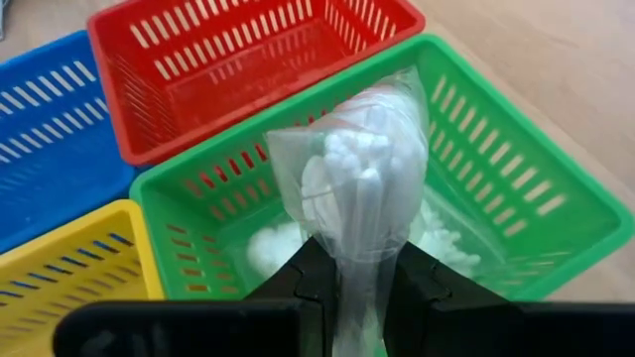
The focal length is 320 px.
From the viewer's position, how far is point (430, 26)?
0.228 m

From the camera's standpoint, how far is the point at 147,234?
11.9cm

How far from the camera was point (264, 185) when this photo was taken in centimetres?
17.0

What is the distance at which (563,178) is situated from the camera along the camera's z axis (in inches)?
4.67

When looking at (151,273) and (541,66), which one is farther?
(541,66)

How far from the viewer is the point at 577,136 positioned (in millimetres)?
181

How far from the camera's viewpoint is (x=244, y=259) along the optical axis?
0.170m

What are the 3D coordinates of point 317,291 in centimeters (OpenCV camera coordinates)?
(0.0, 2.1, 6.1)

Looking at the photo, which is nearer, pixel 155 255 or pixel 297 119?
pixel 155 255

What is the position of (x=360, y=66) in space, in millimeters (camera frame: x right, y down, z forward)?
(19, -52, 146)

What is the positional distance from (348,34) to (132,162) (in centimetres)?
15.5

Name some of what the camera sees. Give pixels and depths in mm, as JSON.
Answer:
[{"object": "green slotted plastic basket", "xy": [516, 188], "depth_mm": 137}]

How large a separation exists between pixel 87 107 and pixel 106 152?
3.0 centimetres

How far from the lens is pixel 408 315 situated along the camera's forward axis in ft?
0.218

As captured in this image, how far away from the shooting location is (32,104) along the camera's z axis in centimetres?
18.8

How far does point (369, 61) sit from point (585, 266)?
0.114 m

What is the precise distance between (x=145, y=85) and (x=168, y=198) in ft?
0.313

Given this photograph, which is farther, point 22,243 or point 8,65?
point 8,65
